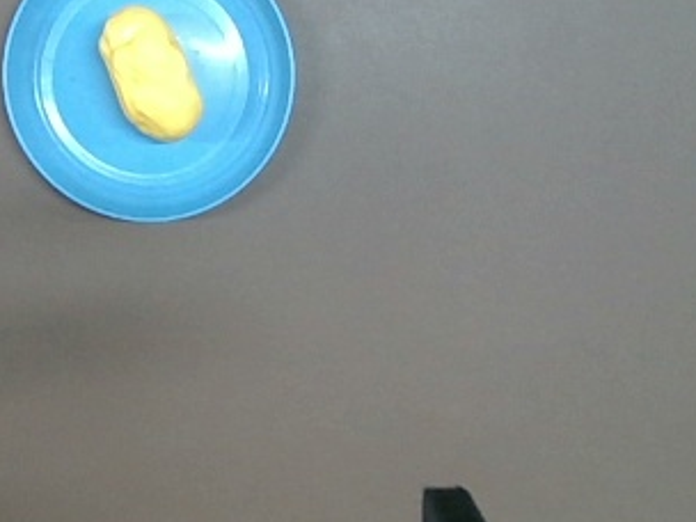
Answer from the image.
camera-to-point (671,262) distance:
27.0in
foreground pick, point (159,1) vs point (530,351):
point (159,1)
distance camera to point (410,104):
24.9in
camera-to-point (678,323) distance:
27.4in
point (307,49) depth from viewpoint:
24.2in
